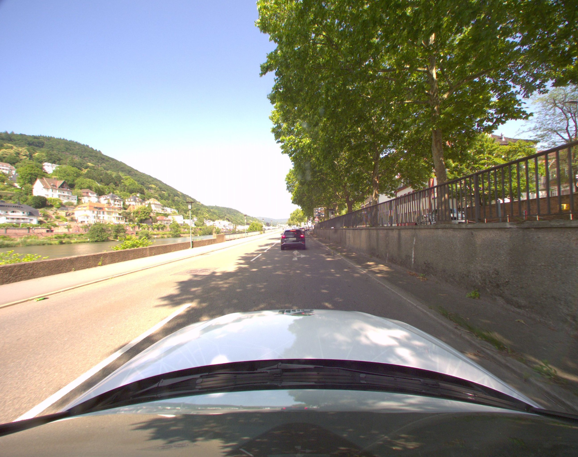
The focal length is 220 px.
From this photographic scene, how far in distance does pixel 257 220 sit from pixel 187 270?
50725 mm

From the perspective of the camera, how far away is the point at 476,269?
417cm

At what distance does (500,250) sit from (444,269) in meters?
1.50

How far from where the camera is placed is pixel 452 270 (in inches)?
189

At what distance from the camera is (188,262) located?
11.2 metres

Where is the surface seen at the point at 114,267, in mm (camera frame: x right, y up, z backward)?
(-8291, -1839, -10064)

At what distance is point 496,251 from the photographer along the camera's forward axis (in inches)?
147

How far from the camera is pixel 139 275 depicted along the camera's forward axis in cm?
822

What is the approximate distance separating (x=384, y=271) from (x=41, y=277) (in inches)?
485

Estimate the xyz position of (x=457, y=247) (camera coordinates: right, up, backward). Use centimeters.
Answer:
(355, -43, -465)

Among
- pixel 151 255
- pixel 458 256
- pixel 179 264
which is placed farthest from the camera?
pixel 151 255

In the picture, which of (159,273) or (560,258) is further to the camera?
(159,273)

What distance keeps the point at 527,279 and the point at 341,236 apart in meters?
13.9

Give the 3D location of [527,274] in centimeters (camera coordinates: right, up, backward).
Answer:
(353, -70, -326)

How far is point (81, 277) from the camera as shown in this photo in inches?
312

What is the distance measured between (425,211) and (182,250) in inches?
677

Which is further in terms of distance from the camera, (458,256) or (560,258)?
(458,256)

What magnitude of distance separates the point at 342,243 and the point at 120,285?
1355 centimetres

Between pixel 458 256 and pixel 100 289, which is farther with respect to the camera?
pixel 100 289

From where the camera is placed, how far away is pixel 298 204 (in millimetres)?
47034

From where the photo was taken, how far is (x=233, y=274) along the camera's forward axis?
7.30 m

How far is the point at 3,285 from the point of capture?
7046 mm

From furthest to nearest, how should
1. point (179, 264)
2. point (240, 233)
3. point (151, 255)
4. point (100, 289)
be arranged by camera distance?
point (240, 233), point (151, 255), point (179, 264), point (100, 289)
